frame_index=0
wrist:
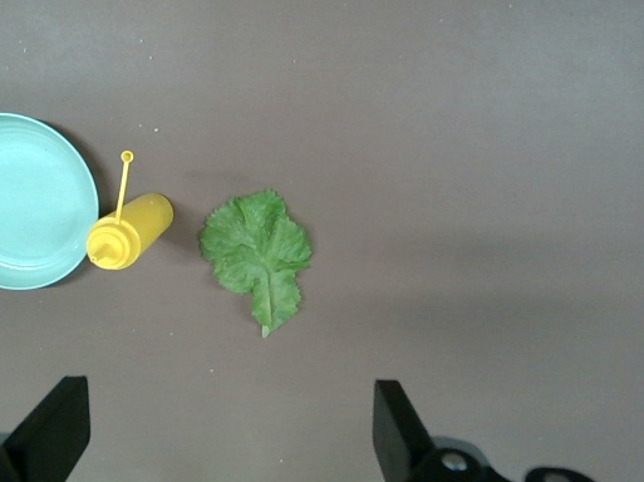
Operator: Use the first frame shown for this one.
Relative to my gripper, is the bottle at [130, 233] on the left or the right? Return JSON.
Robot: {"value": "left"}
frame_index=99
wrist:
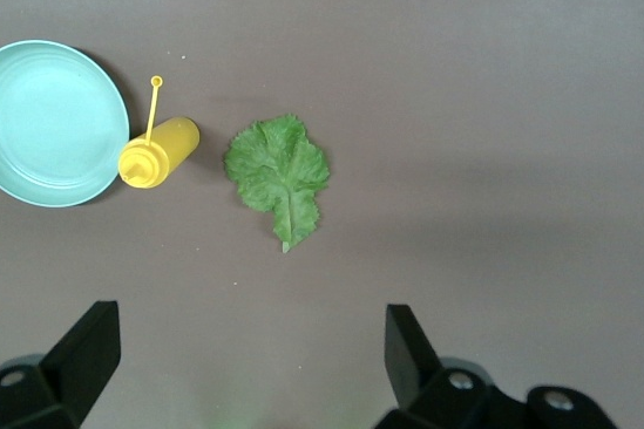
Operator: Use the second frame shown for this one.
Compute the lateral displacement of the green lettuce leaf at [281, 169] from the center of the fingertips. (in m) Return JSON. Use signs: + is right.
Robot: {"right_m": 0.008}
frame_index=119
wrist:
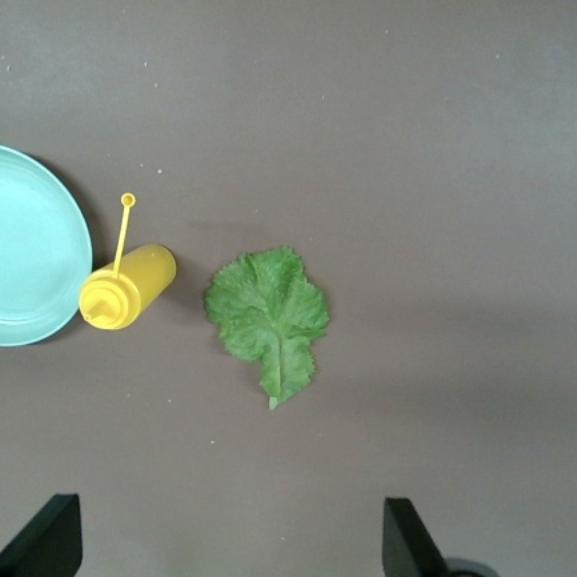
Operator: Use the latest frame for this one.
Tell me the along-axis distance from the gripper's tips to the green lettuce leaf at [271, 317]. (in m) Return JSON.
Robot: {"value_m": 0.366}
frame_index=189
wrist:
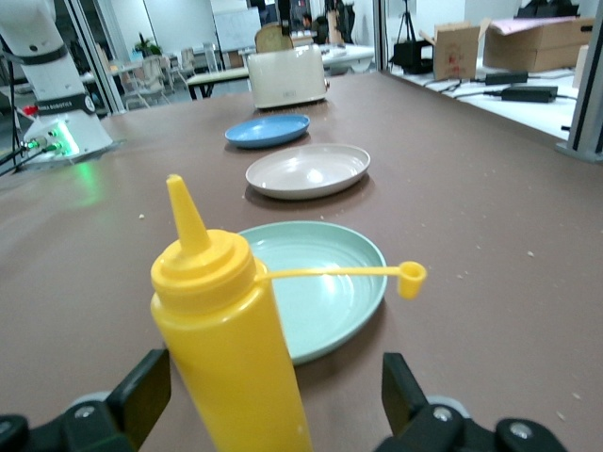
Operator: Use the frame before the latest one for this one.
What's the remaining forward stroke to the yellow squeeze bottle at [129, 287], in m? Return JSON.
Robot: {"value_m": 0.234}
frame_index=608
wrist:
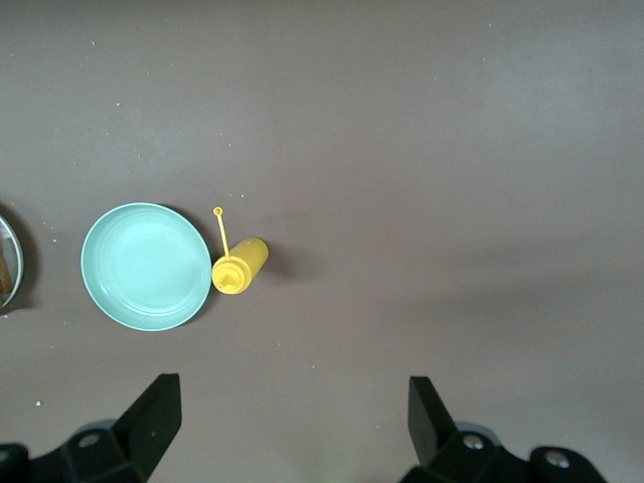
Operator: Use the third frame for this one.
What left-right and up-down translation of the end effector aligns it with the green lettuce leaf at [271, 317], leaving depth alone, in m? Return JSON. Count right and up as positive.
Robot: {"right_m": 0.014, "up_m": 0.022}
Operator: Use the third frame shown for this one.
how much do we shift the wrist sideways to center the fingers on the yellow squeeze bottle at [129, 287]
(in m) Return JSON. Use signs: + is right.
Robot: {"right_m": -0.094}
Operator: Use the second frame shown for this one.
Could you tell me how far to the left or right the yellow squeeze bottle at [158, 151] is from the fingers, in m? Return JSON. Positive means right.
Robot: {"right_m": -0.104}
